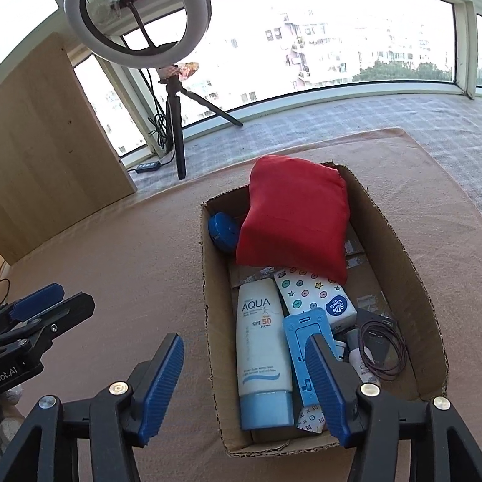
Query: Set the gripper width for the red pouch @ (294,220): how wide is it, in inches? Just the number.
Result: 3.7
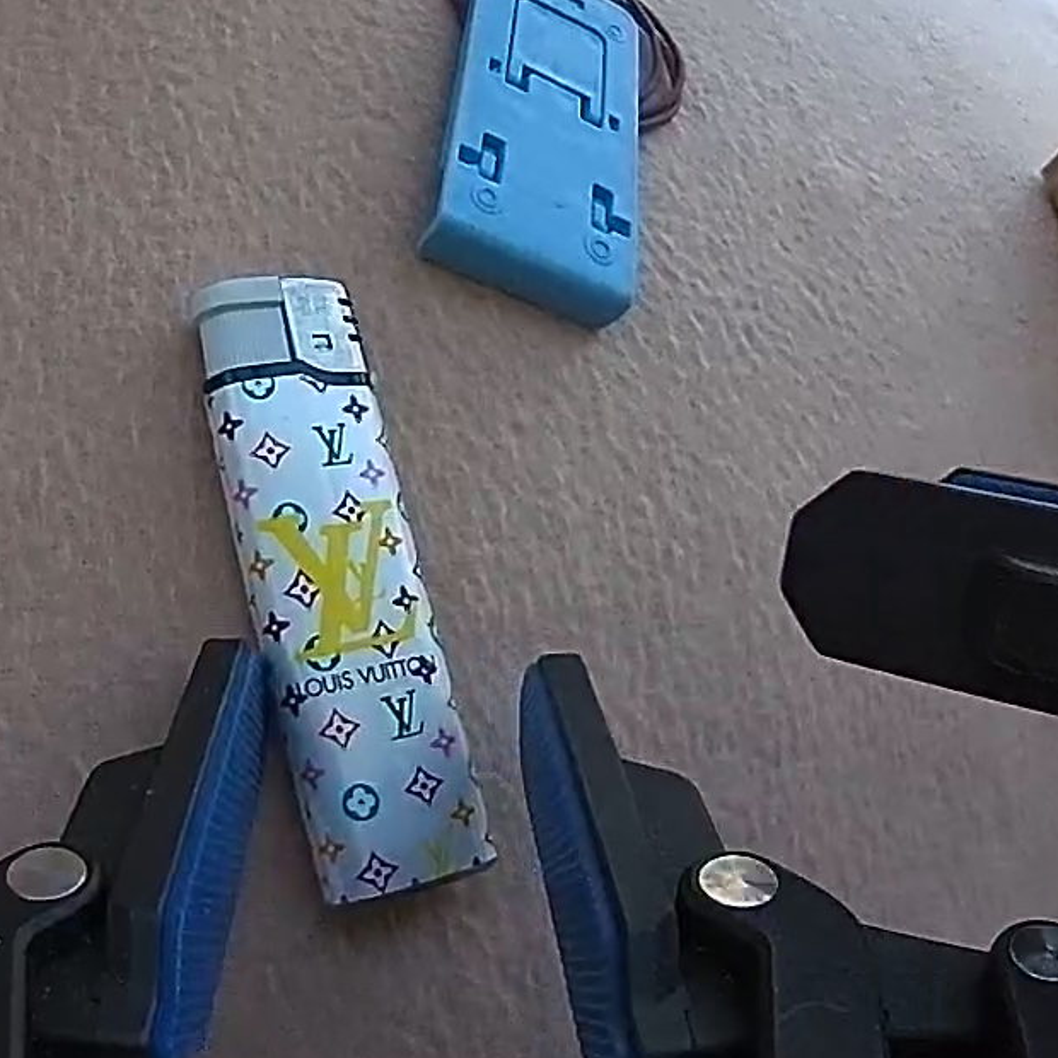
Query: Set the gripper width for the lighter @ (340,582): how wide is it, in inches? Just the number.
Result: 0.9
